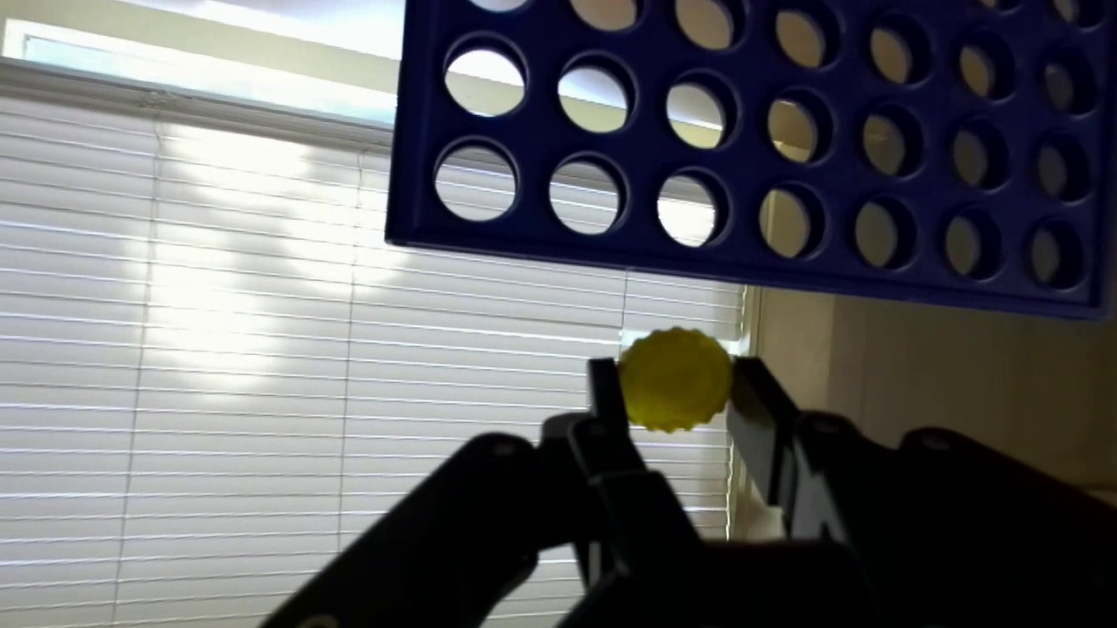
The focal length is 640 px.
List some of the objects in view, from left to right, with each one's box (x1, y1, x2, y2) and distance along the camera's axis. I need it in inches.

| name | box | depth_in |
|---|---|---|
| white window blind | [0, 99, 739, 628] | 26.5 |
| blue Connect Four board | [387, 0, 1117, 318] | 9.3 |

